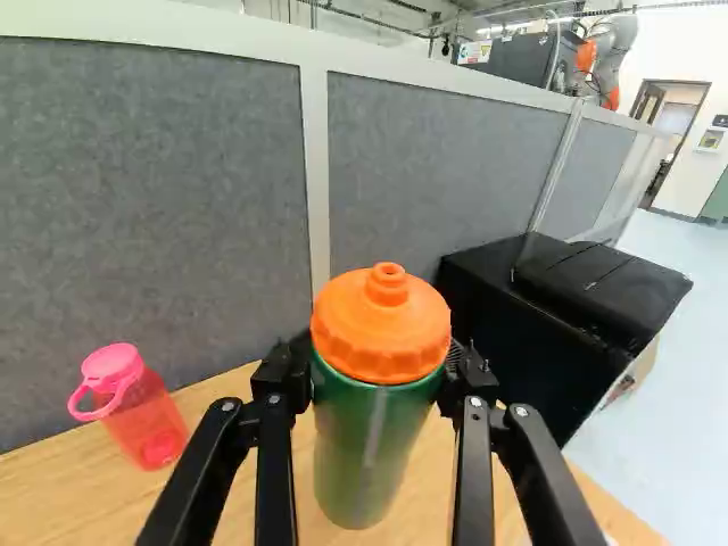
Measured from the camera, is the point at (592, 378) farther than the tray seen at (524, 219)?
This photo doesn't show any tray.
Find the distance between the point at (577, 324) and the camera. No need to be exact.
50 cm
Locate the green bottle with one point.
(366, 454)
